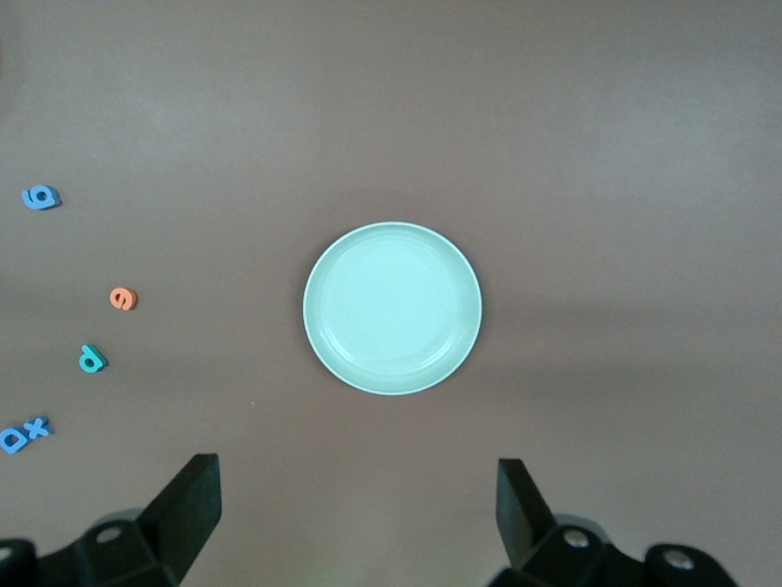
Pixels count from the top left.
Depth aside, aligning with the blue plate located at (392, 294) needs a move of 0.013 metres to the right and 0.017 metres up.
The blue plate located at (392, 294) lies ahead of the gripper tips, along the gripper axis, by 0.384 metres.
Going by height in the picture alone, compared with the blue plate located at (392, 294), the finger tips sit lower.
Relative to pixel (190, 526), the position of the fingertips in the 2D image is higher.
